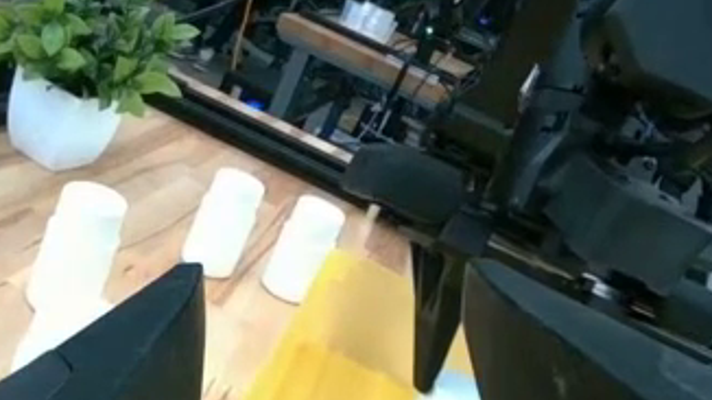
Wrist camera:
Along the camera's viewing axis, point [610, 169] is three hundred millimetres out.
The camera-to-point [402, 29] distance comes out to two thousand three hundred thirty-four millimetres.
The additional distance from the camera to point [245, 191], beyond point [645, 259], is one hundred eighty-seven millimetres.
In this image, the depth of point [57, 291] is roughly three hundred sixty-six millimetres.
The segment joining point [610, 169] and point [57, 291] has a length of two hundred seventy-eight millimetres.
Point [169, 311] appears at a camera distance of eighty-five millimetres.
